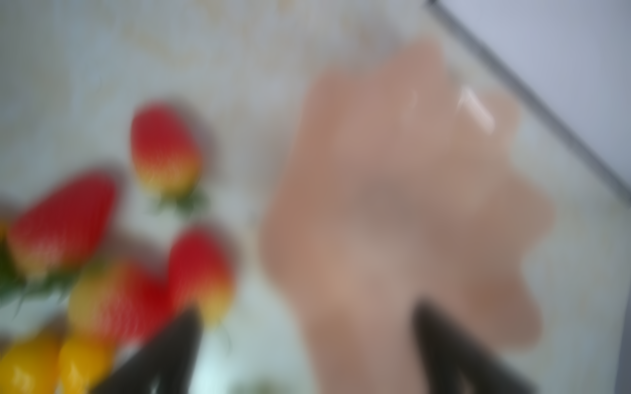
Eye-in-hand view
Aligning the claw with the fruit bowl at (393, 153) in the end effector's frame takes 8.3 centimetres right and 2.0 centimetres up.
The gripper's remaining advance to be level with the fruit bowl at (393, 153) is 15.0 centimetres.
